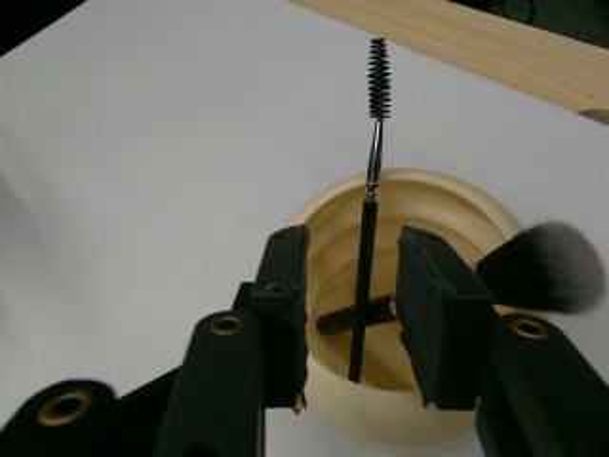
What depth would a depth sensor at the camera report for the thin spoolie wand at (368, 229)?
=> 0.161 m.
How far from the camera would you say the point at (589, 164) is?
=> 0.250 m.
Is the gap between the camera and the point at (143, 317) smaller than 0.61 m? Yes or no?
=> Yes.
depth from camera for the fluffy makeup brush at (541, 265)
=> 0.106 m.
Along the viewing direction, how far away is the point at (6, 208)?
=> 0.351 m.
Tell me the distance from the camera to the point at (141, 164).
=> 0.340 m.
